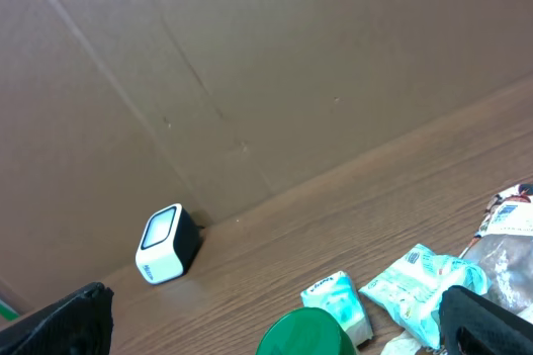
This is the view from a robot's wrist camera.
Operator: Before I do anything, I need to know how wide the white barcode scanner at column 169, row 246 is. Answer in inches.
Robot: about 4.8 inches
